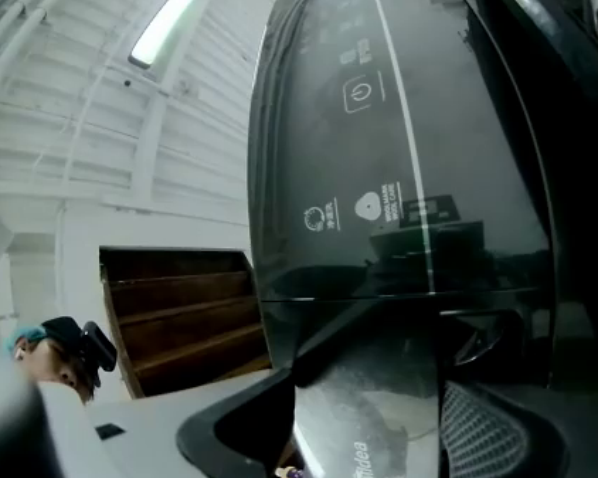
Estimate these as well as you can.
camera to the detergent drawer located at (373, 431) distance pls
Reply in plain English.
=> It's 6.8 cm away.
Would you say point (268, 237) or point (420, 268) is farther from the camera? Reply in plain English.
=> That's point (268, 237).
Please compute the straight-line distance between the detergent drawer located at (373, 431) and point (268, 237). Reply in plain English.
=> roughly 10.3 cm
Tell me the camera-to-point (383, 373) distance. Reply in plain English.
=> 6.8 cm.
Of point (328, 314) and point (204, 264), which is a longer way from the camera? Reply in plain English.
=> Point (204, 264) is the farther one.
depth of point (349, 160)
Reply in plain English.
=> 8.3 cm from the camera.
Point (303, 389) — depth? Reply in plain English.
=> That's 9.0 cm.
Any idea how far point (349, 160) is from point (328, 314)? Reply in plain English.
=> Estimated: 6.3 cm.
